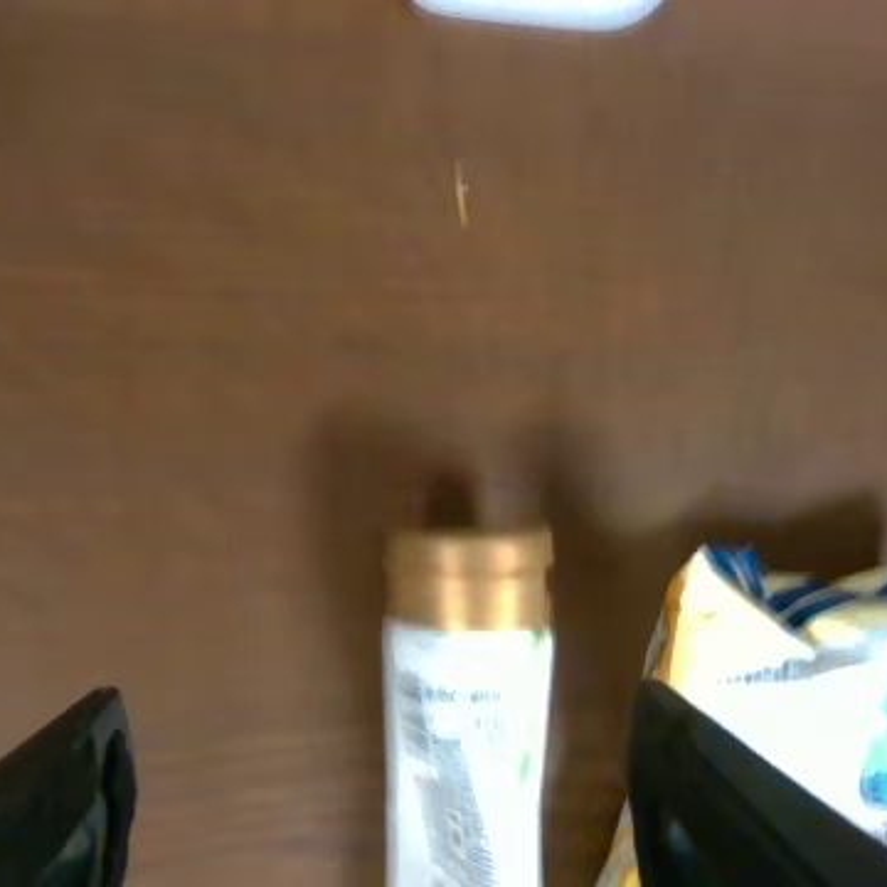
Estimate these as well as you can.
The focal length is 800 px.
Operator: Do I correct left or right to get aligned with the packet?
Robot: Right.
Operator: Where along the depth axis is the packet, counting from the camera (inches)? A rough figure will do.
Robot: 9 inches.
